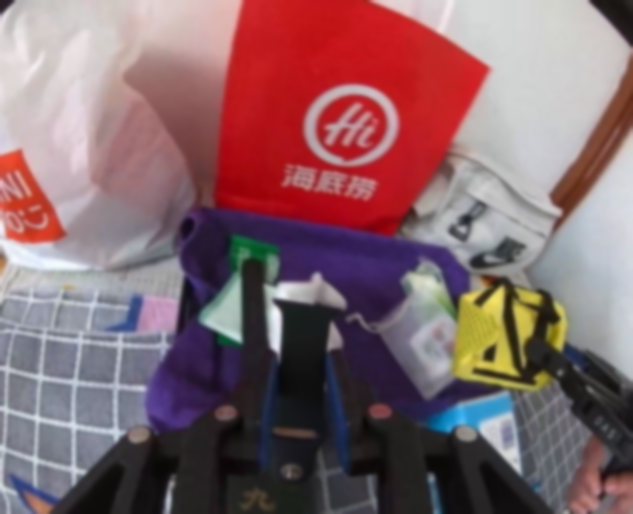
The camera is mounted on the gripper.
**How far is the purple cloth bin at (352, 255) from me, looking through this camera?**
The purple cloth bin at (352, 255) sits 33.8 cm from the camera.

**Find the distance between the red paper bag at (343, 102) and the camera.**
The z-distance from the camera to the red paper bag at (343, 102) is 21.5 cm.

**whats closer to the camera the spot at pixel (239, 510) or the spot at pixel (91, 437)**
Comparing how far the spot at pixel (239, 510) and the spot at pixel (91, 437) are from the camera, the nearer is the spot at pixel (239, 510).

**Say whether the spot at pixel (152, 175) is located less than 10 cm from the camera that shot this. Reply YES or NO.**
NO

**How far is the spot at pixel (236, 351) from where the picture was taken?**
The distance between the lens and the spot at pixel (236, 351) is 22.7 cm.

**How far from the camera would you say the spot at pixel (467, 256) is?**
Along the camera's viewing axis, the spot at pixel (467, 256) is 38.3 cm out.

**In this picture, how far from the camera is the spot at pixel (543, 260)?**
The spot at pixel (543, 260) is at a depth of 56.8 cm.

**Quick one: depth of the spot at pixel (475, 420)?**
The camera is separated from the spot at pixel (475, 420) by 19.5 cm.

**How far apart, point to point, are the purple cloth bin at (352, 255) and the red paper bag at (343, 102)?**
Measured in 3D, the distance from the purple cloth bin at (352, 255) to the red paper bag at (343, 102) is 17.9 cm.

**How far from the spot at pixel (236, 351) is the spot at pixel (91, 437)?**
Measured in 3D, the distance from the spot at pixel (91, 437) to the spot at pixel (236, 351) is 15.3 cm.

